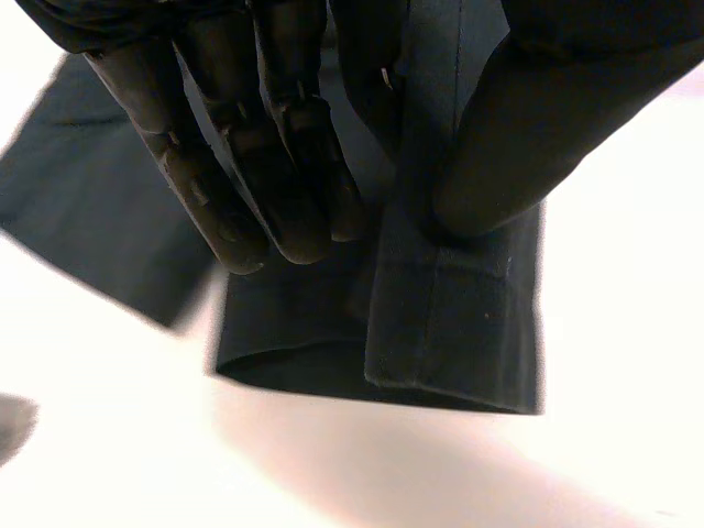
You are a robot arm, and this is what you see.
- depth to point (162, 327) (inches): 11.3
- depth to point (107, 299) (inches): 11.8
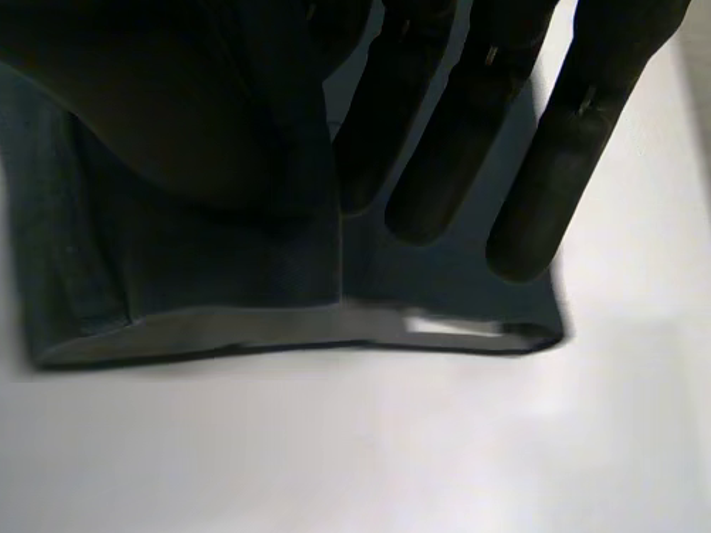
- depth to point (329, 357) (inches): 10.1
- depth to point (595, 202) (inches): 18.0
